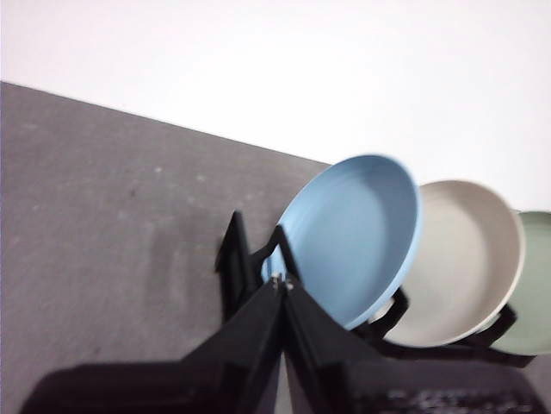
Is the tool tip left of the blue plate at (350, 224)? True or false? True.
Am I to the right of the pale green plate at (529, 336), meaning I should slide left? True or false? False.
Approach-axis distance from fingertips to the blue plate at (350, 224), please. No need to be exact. 27 centimetres.
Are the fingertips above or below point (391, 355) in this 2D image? Above.
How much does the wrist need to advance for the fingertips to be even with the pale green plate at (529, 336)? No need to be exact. 26 centimetres.
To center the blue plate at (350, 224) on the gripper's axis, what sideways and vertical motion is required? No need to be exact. Right: 7 centimetres; down: 9 centimetres.
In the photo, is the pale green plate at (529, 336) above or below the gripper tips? Below.
